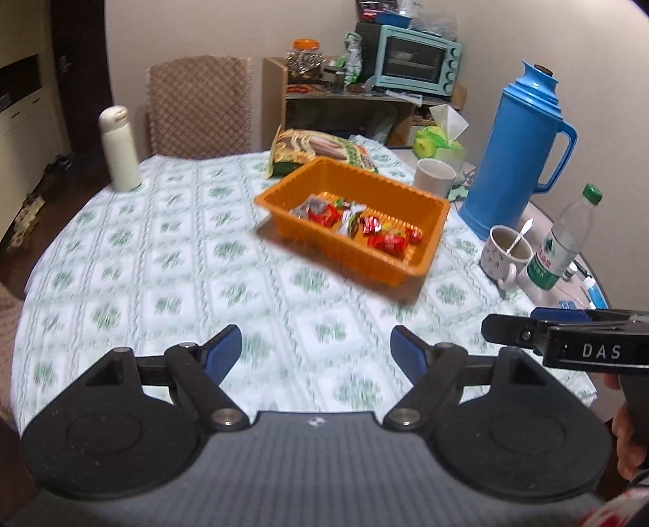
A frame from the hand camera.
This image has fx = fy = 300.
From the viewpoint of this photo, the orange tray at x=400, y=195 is 20.8 inches away.
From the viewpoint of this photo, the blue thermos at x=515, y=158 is 16.9 inches away.
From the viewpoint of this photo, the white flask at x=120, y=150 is 19.8 inches away.
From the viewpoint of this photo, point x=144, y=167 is 25.3 inches away.
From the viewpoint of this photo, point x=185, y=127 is 42.6 inches away.
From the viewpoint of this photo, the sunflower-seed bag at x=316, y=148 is 25.8 inches away.
